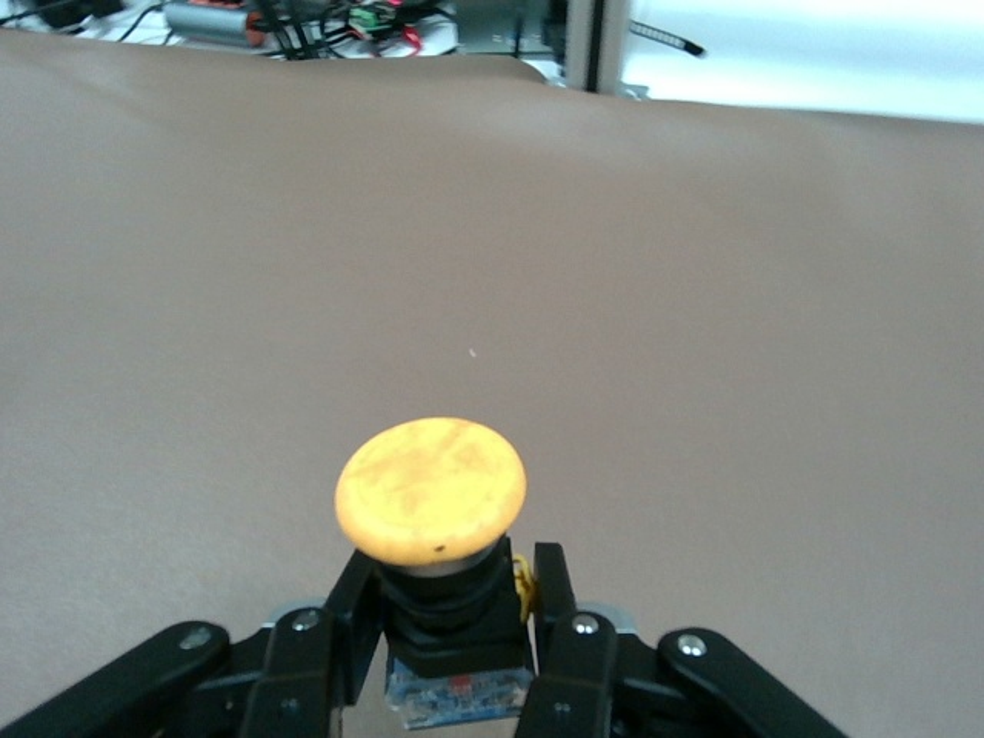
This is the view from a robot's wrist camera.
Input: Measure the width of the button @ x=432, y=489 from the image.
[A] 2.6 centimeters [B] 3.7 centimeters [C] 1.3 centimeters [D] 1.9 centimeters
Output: B
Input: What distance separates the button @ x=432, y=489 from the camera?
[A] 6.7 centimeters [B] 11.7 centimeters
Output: B
